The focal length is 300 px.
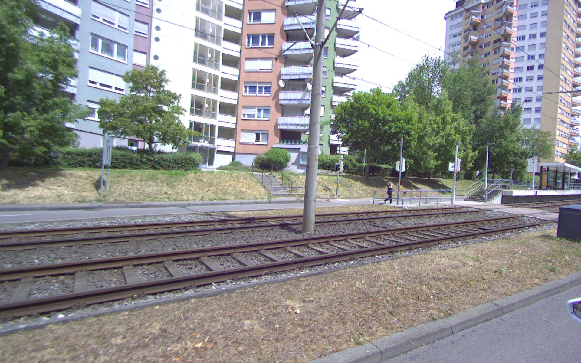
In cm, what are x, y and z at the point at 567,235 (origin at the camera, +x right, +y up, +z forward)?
(660, -119, 715)

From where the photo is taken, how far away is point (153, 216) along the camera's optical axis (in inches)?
382

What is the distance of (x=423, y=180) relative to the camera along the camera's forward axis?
3671 centimetres

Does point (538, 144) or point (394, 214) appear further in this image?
point (538, 144)

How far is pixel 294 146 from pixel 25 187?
2370cm

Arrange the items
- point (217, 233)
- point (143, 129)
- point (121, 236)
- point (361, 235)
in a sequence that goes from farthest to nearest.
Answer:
1. point (143, 129)
2. point (361, 235)
3. point (217, 233)
4. point (121, 236)

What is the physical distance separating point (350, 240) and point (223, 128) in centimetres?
3284

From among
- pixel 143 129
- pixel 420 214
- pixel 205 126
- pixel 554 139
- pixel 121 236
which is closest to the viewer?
pixel 121 236

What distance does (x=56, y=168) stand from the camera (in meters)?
16.4

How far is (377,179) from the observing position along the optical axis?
31.5 metres

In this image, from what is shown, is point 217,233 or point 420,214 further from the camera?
point 420,214

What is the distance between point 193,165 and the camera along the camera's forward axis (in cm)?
2476

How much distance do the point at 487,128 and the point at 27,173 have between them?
64.5m

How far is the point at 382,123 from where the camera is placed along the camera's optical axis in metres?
30.8

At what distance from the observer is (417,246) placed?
7.21 metres

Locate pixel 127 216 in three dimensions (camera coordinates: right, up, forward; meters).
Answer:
(-5.40, -1.03, 9.76)

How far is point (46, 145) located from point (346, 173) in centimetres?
2568

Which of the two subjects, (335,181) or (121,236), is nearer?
(121,236)

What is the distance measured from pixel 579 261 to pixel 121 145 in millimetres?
28665

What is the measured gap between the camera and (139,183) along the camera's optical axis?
17.4 metres

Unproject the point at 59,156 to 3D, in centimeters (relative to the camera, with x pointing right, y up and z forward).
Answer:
(-1529, 173, 1953)

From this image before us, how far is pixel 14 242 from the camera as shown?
19.3 feet

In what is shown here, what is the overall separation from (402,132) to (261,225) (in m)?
23.4
